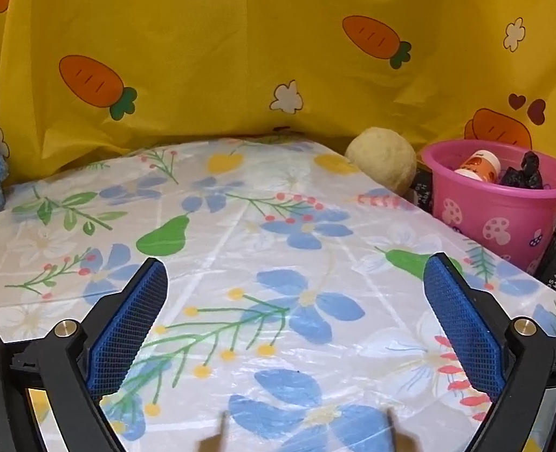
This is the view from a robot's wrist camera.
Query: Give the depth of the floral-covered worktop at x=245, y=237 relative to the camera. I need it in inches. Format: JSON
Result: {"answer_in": 14.8}
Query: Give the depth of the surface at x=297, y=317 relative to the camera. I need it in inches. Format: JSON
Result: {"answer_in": 10.7}
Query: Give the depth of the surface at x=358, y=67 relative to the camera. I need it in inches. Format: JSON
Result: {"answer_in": 24.2}
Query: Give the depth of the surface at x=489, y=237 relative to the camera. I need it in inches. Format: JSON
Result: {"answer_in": 13.1}
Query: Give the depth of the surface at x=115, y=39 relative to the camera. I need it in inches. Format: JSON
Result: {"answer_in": 17.7}
